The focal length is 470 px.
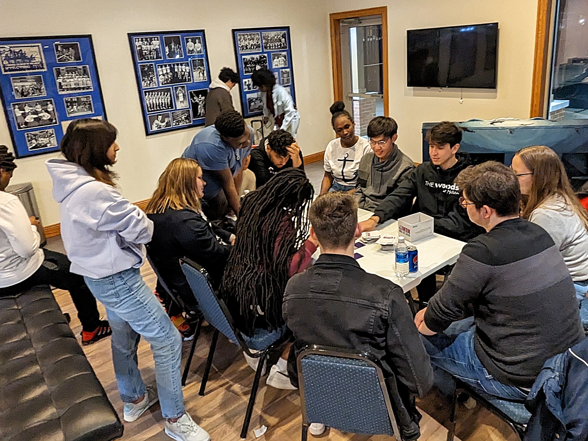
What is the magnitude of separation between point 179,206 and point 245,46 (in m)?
4.20

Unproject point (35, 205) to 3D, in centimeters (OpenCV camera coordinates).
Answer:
(-252, -14, 454)

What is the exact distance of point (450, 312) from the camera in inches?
64.8

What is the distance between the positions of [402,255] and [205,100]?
4136 mm

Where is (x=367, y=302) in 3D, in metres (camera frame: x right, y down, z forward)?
(0.23, 0.26, 1.46)

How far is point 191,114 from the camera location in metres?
5.58

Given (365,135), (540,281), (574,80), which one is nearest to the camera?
(540,281)

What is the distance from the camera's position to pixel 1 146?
2562 millimetres

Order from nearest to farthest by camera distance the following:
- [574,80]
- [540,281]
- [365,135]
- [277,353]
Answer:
[540,281] → [277,353] → [574,80] → [365,135]

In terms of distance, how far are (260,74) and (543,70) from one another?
3183mm

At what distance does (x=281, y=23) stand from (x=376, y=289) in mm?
5559

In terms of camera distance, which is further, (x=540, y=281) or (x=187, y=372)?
(x=187, y=372)

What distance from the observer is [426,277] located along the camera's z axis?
229 centimetres

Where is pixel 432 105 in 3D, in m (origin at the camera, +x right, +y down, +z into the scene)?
(1.73, -1.44, 5.86)

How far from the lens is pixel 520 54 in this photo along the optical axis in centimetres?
496

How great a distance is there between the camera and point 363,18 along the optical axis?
6.45 m

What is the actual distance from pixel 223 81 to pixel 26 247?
142 inches

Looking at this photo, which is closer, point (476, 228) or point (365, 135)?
point (476, 228)

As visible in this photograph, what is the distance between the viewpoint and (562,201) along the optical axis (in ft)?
6.72

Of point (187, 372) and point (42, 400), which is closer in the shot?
point (42, 400)

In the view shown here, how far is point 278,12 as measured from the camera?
20.2 feet

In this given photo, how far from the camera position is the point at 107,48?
484 cm

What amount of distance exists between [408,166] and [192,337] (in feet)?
5.79
